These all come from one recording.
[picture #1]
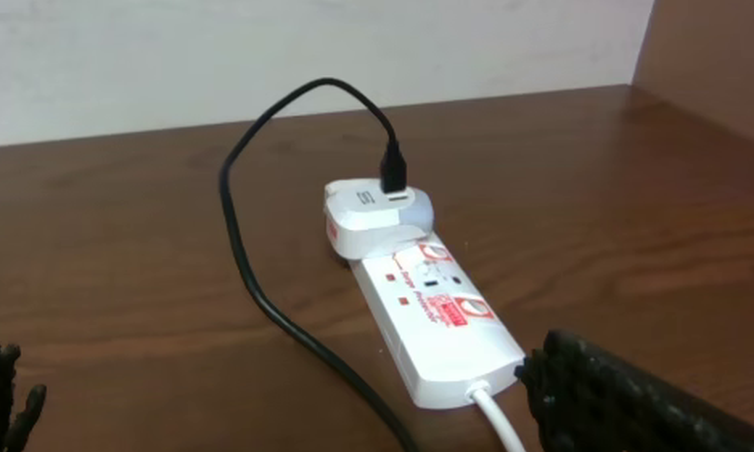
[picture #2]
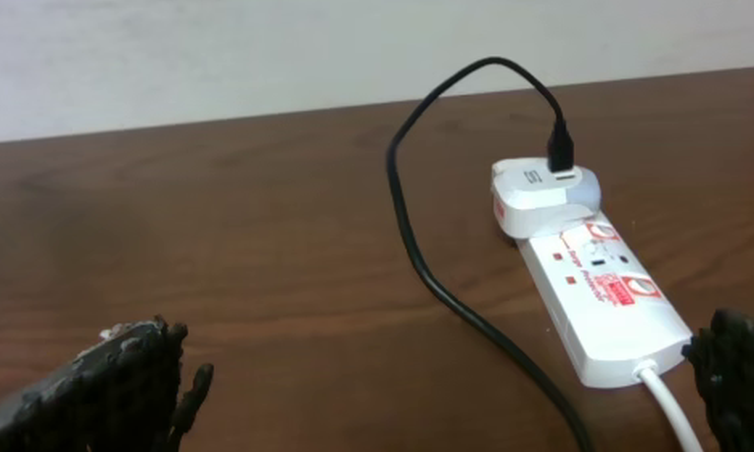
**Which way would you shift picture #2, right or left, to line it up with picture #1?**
left

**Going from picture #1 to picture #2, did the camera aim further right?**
no

